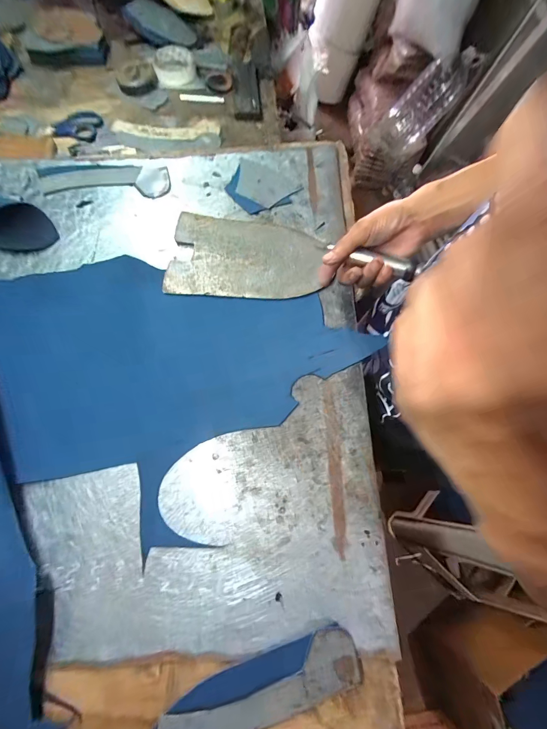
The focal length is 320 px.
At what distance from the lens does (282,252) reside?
52.3 cm

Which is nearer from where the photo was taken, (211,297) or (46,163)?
(211,297)

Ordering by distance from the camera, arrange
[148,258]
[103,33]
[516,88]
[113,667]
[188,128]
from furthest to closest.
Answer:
[516,88] → [103,33] → [188,128] → [148,258] → [113,667]

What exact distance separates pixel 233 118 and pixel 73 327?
510mm

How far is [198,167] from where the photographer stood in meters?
0.581

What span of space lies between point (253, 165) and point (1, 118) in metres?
0.516

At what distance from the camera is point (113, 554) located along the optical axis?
0.390 metres

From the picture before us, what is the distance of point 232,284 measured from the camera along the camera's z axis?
1.656ft

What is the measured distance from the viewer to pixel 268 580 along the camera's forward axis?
38.1cm

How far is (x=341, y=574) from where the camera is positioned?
0.383m

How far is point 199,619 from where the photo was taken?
0.367 meters

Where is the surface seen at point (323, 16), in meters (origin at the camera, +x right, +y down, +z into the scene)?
(0.260, -1.801, 1.703)

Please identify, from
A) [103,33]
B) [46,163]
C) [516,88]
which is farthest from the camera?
[516,88]

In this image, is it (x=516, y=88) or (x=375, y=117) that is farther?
(x=375, y=117)

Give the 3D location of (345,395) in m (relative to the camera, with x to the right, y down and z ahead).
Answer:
(0.104, 0.045, 0.454)

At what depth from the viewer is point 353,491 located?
41.4 centimetres

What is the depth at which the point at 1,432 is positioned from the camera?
45.1 cm

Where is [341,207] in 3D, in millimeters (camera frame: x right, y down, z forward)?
(118, -268, 551)

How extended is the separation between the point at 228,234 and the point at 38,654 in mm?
600

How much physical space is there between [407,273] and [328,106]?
1.927m

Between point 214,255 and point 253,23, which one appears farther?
point 253,23

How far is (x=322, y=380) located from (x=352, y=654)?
0.326 meters

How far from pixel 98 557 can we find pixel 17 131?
806 millimetres
